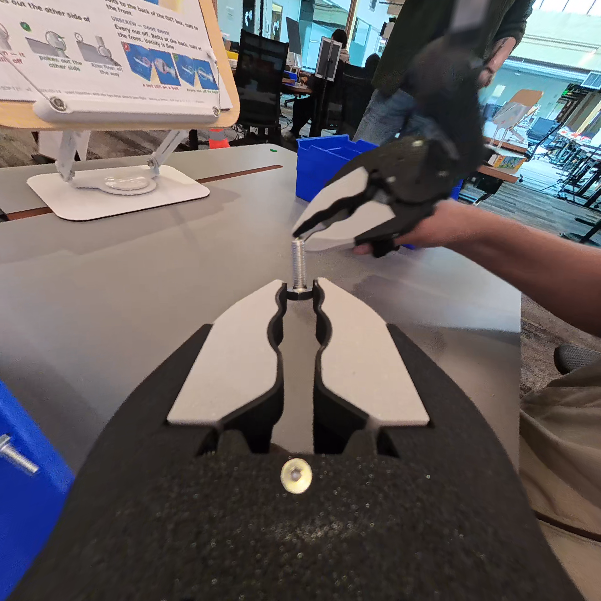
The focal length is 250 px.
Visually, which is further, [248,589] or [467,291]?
[467,291]

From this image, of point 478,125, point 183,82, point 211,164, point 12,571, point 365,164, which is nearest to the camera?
point 12,571

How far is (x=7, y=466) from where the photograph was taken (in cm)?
14.9

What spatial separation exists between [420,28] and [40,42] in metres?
1.360

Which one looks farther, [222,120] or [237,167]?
[237,167]

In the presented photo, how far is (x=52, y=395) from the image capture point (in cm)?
18.1

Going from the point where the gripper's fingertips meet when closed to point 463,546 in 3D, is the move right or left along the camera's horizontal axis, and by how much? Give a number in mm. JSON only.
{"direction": "right", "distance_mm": 27}

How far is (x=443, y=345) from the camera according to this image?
0.948 ft

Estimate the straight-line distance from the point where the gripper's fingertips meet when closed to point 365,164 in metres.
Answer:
0.173

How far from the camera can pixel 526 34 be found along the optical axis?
462.7cm

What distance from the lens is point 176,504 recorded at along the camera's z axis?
0.148ft

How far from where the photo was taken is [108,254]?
298 mm

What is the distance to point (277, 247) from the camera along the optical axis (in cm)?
37.7

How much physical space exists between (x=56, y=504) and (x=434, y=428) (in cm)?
20.5

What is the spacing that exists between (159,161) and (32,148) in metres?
2.788

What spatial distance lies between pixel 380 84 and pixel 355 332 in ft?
4.957

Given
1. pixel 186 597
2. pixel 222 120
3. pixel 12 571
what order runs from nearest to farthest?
pixel 186 597 → pixel 12 571 → pixel 222 120

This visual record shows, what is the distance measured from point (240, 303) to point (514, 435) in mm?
272

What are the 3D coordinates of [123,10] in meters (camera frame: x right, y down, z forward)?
(-0.202, -0.331, 0.288)

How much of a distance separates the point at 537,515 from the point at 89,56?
2.091ft

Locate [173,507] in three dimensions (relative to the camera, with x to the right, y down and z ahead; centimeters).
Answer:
(-2.3, 3.7, 4.5)

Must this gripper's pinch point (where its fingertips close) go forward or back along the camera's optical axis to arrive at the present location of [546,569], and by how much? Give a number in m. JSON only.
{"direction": "back", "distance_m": 0.102}

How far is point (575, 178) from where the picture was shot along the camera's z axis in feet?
14.843

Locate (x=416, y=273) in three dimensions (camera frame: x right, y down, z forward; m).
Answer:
(0.182, -0.043, 0.396)

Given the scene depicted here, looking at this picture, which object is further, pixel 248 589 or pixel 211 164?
pixel 211 164

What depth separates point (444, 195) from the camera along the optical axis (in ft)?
0.718

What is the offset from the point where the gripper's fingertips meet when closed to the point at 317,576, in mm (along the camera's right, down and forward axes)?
(4, 51, -105)
